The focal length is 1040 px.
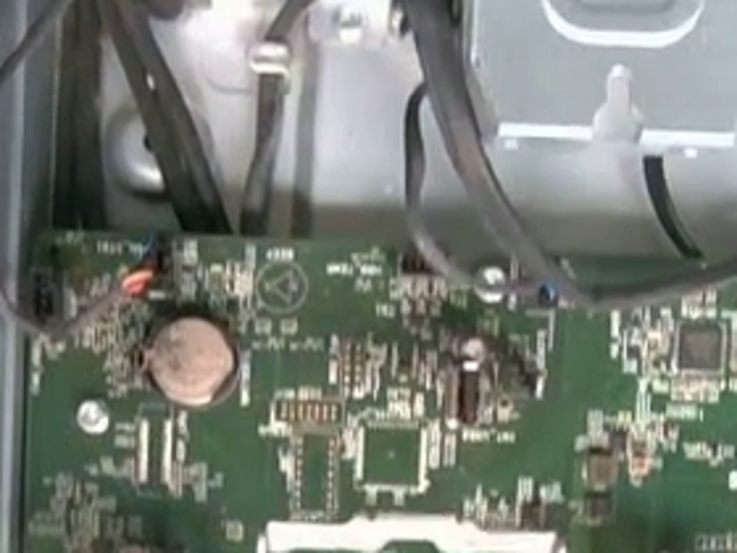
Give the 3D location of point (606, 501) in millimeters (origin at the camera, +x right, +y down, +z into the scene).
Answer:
(59, 55, 252)

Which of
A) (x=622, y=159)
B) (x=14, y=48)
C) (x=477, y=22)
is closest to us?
(x=477, y=22)

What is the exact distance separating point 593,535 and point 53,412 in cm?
13.6

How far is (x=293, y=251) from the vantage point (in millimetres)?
257

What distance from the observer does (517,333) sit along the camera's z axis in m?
0.256

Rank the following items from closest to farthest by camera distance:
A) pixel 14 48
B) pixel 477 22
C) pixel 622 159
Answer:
pixel 477 22 < pixel 14 48 < pixel 622 159

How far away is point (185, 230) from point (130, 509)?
2.80 inches

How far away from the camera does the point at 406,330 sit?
0.839ft

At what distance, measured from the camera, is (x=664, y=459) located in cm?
25.4

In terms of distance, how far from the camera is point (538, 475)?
25.3 cm

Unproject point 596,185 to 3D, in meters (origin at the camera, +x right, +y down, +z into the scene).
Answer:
(0.058, -0.023, 0.272)

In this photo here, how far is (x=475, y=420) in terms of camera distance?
24.1 centimetres

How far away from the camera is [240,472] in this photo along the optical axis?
0.251 meters

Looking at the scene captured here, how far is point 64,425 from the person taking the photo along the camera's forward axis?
251mm

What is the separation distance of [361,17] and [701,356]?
120mm

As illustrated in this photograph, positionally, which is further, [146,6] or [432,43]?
[146,6]

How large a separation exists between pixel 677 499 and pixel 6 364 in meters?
0.166

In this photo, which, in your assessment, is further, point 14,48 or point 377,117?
point 377,117

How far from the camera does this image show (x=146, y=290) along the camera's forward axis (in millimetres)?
254

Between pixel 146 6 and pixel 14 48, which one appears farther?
pixel 146 6

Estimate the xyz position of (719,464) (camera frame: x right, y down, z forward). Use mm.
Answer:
(87, 47, 255)

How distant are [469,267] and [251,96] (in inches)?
2.90

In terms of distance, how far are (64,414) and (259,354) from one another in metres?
0.050
